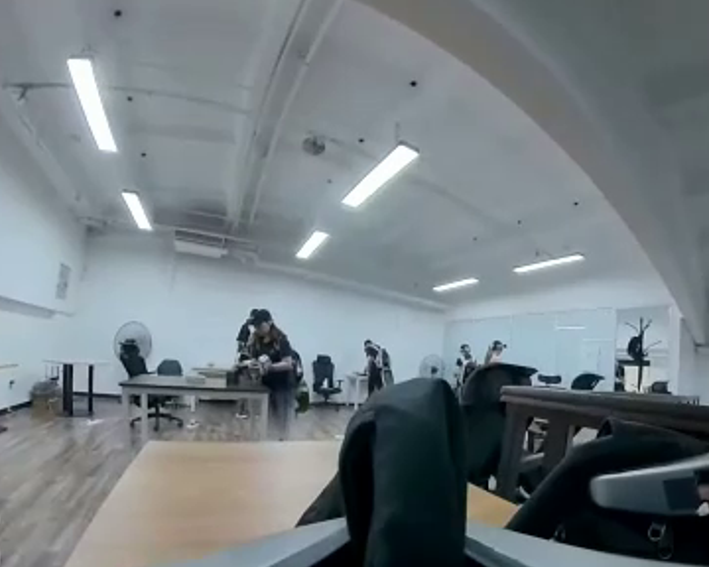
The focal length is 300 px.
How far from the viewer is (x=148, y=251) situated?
5.163 m

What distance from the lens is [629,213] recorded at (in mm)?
1548

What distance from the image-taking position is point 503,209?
4564 mm

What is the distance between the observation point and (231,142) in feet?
12.054

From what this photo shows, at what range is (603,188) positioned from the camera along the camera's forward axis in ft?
4.711

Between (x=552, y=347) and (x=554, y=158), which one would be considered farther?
(x=552, y=347)

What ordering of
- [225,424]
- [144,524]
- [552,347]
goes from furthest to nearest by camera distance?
[552,347] > [225,424] > [144,524]

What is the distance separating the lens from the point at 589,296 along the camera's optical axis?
14.865 ft

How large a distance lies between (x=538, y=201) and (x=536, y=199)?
68 mm

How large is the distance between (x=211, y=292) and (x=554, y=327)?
21.405 feet

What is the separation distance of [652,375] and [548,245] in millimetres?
3132

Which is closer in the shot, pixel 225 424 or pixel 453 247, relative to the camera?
pixel 225 424

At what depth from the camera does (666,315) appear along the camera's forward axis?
3446 mm

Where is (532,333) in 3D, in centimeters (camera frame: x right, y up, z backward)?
(341.5, -83.0, -503.5)

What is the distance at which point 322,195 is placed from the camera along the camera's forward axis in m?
5.064

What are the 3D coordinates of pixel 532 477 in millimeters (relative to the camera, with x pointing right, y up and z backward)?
(1082, -1145, -1331)

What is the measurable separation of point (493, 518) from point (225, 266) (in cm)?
613.7

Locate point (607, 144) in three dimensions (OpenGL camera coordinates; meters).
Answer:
(1.169, 0.771, -1.153)

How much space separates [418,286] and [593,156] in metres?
5.539

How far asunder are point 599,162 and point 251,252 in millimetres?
5620

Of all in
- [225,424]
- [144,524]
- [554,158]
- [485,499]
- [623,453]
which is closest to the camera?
[623,453]

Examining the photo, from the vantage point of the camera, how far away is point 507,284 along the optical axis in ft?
18.767

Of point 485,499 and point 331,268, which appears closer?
point 485,499
